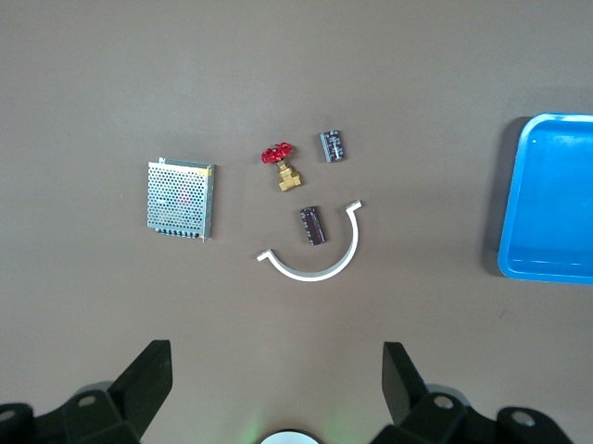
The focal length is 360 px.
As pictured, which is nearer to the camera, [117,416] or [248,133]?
[117,416]

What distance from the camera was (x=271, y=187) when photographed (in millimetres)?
613

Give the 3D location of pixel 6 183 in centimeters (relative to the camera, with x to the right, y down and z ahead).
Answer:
(-52.7, -7.6, 64.1)

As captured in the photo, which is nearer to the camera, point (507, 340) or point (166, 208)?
point (166, 208)

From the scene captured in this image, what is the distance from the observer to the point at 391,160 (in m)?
0.590

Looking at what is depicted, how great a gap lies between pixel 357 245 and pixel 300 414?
14.26 inches

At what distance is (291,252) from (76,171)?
40.5cm

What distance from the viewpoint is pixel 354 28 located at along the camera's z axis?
55.1 centimetres

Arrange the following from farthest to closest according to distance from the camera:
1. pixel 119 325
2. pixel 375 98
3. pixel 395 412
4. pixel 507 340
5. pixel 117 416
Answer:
1. pixel 119 325
2. pixel 507 340
3. pixel 375 98
4. pixel 395 412
5. pixel 117 416

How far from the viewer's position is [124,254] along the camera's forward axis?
0.657 meters

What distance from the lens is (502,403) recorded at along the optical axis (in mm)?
671

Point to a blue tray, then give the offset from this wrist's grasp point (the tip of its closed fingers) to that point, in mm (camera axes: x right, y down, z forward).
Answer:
(519, 250), offset (383, -21, 441)

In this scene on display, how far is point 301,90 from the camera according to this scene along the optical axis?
0.575m

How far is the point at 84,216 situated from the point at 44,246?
0.338 feet

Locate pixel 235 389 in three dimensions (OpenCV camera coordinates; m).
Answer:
(-0.125, 0.323, 0.703)

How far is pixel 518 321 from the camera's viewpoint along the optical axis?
63.5cm

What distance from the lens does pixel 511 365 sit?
25.74 inches

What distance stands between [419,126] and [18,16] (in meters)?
0.670
